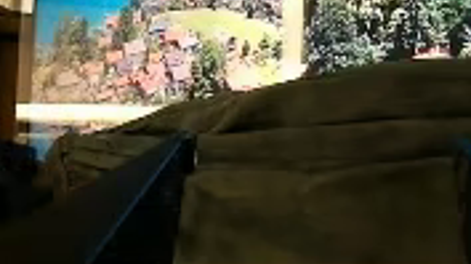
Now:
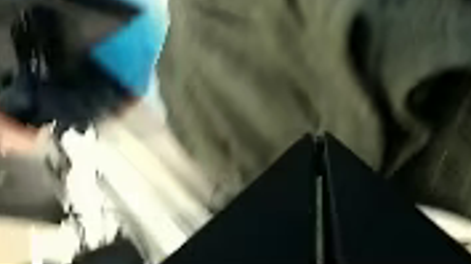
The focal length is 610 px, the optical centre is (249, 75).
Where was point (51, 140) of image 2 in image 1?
out of view
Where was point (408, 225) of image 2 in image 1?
on the gripper
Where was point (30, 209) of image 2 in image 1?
out of view
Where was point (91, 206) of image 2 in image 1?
out of view
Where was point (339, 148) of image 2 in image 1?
on the gripper
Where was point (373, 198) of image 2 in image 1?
on the gripper
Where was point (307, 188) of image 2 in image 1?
on the gripper
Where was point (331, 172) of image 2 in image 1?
on the gripper
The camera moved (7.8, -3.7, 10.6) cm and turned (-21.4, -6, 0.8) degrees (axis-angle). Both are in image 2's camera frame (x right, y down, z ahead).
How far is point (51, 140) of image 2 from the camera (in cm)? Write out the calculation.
Same point in image 1: out of view, so can't triangulate
Depth ≈ 116.0 cm
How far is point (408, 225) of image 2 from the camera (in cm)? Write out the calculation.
Same point in image 1: it moves with the camera, so can't triangulate
Depth ≈ 11.2 cm
